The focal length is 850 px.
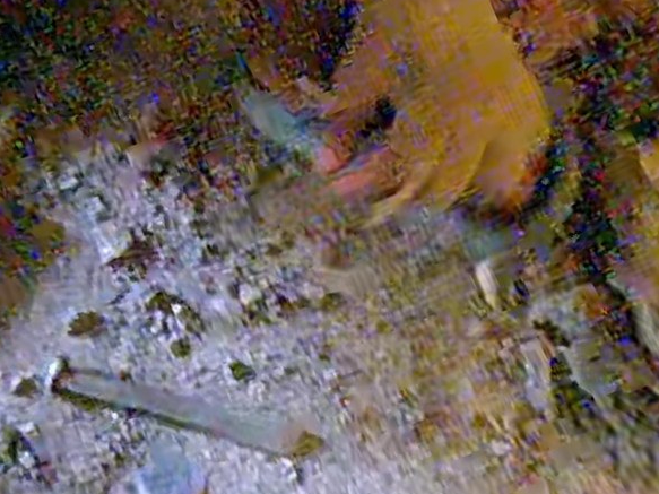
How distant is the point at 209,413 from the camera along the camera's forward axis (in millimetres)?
561

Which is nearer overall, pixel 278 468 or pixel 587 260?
pixel 278 468

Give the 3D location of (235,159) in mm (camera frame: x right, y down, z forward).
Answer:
(-69, -64, 616)

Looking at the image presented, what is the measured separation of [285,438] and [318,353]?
0.199 feet

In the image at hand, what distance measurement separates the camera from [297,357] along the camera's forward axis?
0.580m

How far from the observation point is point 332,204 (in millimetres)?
614

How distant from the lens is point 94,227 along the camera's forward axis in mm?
589

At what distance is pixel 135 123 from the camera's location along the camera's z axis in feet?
2.026

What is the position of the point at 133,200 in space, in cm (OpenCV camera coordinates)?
(-14.2, -3.3, 60.2)

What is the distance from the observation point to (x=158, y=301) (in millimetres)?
578

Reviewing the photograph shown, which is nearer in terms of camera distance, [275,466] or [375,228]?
[275,466]

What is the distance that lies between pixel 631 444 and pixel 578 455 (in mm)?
35

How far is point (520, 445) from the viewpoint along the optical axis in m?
0.583

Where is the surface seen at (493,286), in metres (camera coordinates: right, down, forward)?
(0.114, 0.028, 0.614)

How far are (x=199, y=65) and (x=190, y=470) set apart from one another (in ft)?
0.952

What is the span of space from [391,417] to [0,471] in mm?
255

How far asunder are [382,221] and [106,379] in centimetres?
22.2

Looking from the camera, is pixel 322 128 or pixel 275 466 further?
pixel 322 128

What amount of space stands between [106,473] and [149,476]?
1.09 inches

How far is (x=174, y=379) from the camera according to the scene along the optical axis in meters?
0.565

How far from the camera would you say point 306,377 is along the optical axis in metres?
0.578
